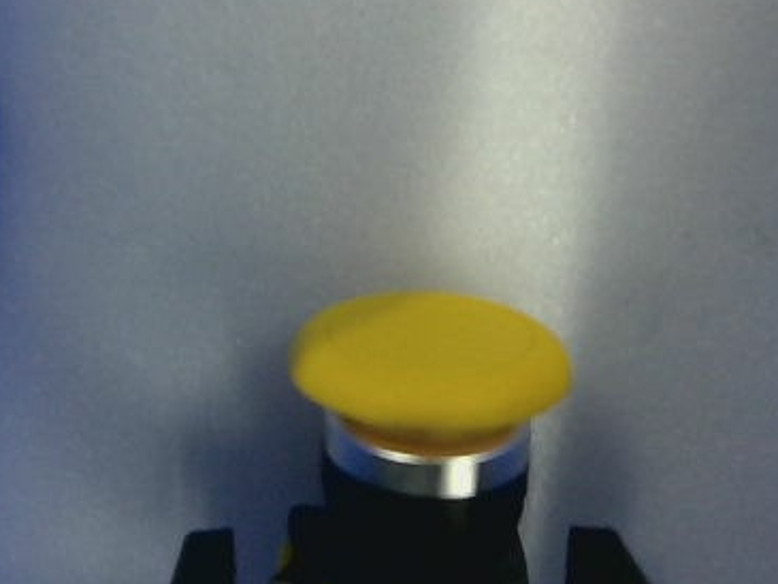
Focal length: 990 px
- More than 19 millimeters wide: is that true of the yellow button?
= Yes.
